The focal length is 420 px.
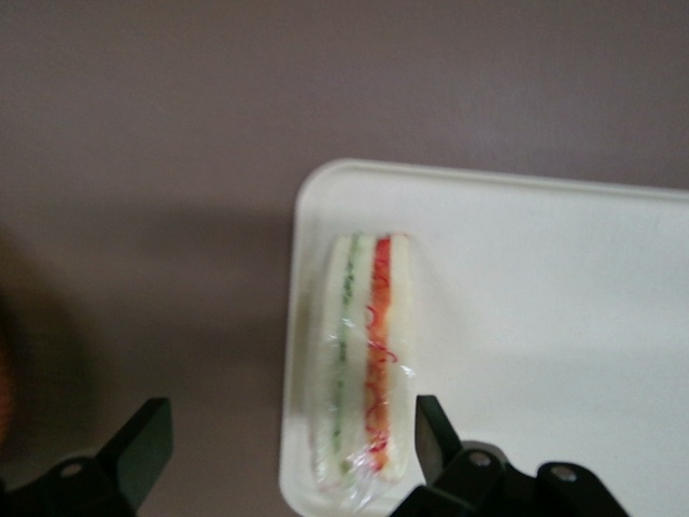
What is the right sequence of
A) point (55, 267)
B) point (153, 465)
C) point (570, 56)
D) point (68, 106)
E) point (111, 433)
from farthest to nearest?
point (111, 433), point (55, 267), point (68, 106), point (570, 56), point (153, 465)

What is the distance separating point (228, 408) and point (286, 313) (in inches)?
3.54

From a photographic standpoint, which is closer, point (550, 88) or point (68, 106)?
point (550, 88)

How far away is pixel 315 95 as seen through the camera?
0.270 m

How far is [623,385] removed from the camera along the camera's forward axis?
0.292m

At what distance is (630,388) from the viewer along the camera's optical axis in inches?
11.51

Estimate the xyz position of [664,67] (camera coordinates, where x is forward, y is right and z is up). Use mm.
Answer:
(253, 193, 120)

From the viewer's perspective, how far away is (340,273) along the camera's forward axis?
26.8cm

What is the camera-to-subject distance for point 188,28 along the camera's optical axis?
0.267m

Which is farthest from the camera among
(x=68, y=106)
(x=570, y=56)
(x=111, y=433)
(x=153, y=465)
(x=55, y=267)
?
(x=111, y=433)

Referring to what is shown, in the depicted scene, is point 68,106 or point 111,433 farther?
point 111,433

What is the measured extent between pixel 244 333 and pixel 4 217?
7.54 inches

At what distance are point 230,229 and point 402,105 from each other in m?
0.142

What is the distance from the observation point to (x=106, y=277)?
0.303 m

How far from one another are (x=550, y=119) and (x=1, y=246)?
0.391 meters

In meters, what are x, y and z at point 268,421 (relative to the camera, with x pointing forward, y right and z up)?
(0.318, -0.060, -0.120)

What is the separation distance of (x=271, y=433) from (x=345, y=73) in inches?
10.37

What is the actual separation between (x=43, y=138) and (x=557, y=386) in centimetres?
39.9

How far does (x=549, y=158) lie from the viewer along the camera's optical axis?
0.267 metres

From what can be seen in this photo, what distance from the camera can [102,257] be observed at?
30.0 cm

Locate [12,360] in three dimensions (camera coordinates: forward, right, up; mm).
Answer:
(318, -257, -74)

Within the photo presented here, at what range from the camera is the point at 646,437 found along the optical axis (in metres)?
0.299

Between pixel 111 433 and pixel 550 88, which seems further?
pixel 111 433
